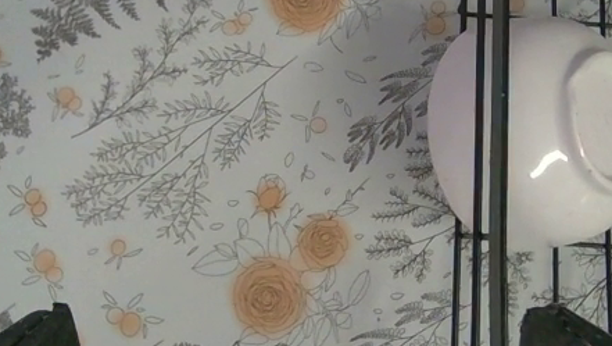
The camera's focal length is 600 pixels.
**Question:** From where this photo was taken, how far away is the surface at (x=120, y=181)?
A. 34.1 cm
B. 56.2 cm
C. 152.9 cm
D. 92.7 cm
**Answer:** A

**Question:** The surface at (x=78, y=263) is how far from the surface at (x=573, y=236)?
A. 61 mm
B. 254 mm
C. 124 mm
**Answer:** B

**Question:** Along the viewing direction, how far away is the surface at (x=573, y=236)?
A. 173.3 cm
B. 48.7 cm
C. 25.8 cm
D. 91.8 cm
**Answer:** C

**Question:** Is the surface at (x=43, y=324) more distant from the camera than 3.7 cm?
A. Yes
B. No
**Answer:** A

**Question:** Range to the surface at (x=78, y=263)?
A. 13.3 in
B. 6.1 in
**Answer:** A

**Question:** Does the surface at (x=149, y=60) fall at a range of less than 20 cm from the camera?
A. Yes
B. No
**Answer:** B

